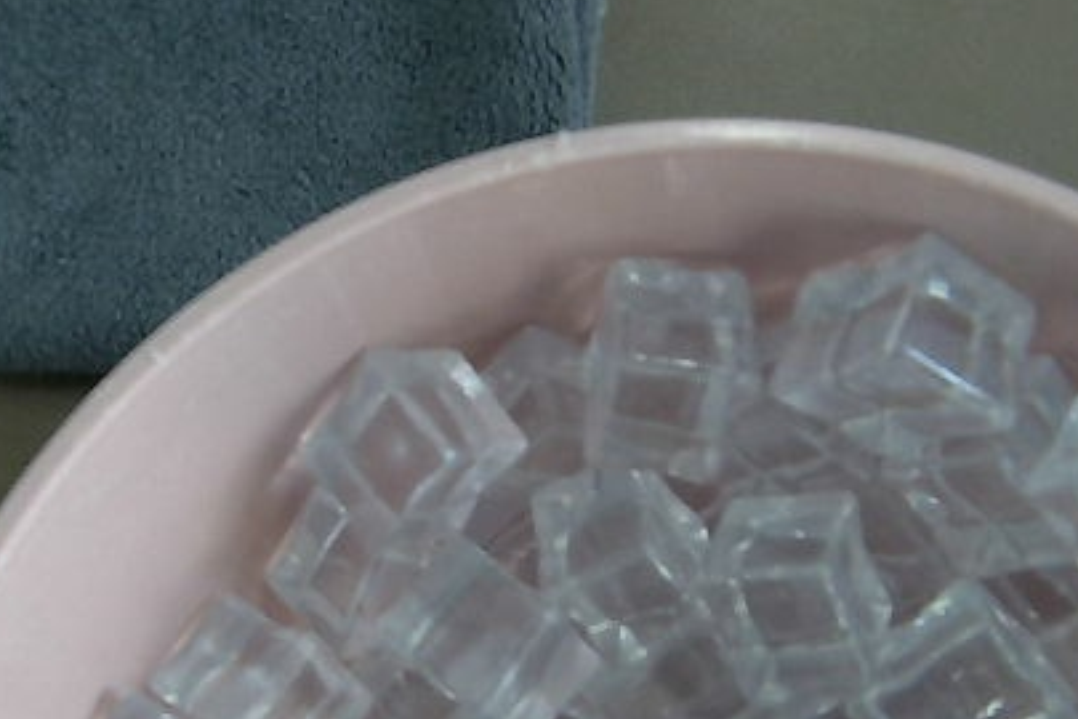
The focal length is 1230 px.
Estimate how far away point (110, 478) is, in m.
0.169
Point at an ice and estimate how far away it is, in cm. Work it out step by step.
Position in the image: (672, 355)
Edges: (656, 469), (688, 269)
Size in the image = √((688 − 656)² + (469 − 269)²) = 203 px
True size ≈ 2.9 cm
Distance from the camera = focal length × true size / size in the image = 1230 × 2.9 / 203 = 17.6 cm
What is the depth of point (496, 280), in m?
0.181
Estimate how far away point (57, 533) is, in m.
0.164
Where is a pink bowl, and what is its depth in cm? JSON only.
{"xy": [153, 501], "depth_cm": 17.7}
